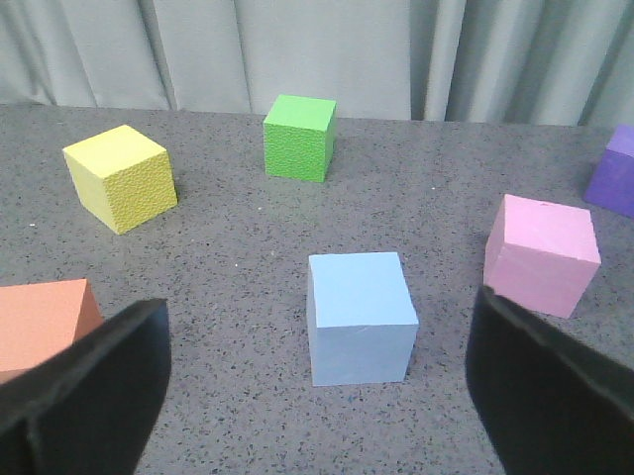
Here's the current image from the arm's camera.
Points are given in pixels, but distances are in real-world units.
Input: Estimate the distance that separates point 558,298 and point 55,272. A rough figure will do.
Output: around 38 cm
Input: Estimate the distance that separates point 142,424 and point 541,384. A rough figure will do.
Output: around 7 cm
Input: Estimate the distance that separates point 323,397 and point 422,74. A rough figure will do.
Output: around 41 cm
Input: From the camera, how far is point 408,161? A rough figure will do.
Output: around 52 cm
